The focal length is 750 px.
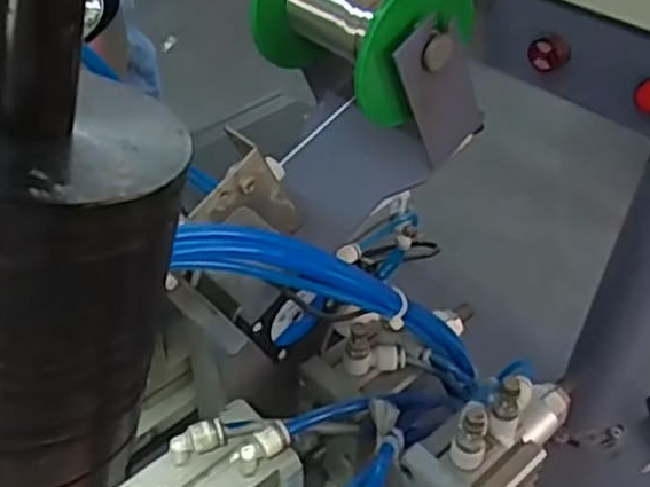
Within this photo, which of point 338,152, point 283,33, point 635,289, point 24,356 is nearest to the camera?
point 24,356

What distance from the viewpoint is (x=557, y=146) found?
144.6cm

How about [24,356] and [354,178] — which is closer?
[24,356]

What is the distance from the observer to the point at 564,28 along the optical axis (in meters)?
0.392

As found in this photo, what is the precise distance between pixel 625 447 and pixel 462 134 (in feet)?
0.992

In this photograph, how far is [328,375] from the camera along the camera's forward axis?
0.398 m

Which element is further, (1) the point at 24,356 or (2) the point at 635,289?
(2) the point at 635,289

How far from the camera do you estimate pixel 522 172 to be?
4.928ft

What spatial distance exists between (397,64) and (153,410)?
24.6 cm

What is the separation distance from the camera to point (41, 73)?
0.085 m

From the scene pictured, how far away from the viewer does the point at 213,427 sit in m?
0.342

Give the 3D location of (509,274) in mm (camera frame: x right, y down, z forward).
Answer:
(370, 62, 1549)

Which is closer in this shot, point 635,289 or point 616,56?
point 616,56

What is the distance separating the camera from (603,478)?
1.776 ft

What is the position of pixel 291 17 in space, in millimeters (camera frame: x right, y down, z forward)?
(-16, -106, 351)

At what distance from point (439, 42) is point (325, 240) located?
10.9 centimetres

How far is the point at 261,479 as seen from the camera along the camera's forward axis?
0.347 metres

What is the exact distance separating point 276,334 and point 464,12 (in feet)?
0.518

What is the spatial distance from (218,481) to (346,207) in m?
0.143

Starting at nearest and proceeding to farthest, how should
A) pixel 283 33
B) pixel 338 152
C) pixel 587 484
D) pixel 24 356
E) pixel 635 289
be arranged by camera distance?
pixel 24 356 < pixel 283 33 < pixel 338 152 < pixel 635 289 < pixel 587 484

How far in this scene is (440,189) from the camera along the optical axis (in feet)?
5.245

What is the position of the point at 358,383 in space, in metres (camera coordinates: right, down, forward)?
(0.017, 0.073, 0.397)

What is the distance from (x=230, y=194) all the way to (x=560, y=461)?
358 mm
